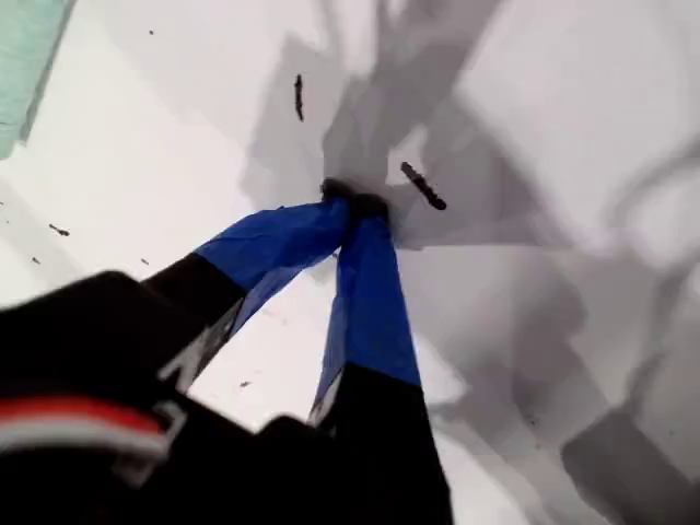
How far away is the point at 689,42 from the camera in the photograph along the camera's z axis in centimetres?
9.9

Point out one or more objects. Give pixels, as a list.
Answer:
- shirt (27, 56)

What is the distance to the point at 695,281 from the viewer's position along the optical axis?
12.2cm

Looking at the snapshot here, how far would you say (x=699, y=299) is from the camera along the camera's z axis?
0.124 meters
